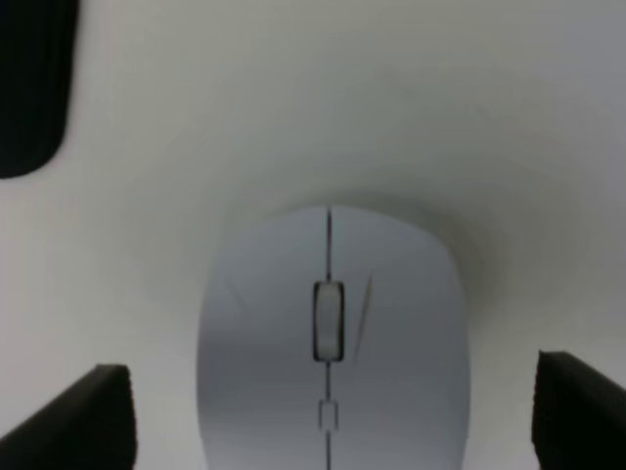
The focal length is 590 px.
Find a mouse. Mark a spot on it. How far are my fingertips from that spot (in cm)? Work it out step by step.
Where the fingertips would meet: pixel (334, 390), depth ≈ 12.0 cm
Mouse: pixel (334, 356), depth ≈ 12.8 cm
Ahead = object depth - fingertip depth = 12.8 - 12.0 = 0.8 cm
Right of the fingertips ≈ 0.0 cm
Down from the fingertips ≈ -0.5 cm
Distance = √(ahead² + right² + down²) = √(0.8² + 0.0² + (-0.5)²) = 0.9 cm
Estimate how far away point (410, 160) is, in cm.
13.5
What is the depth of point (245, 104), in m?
0.13
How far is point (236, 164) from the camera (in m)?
0.14
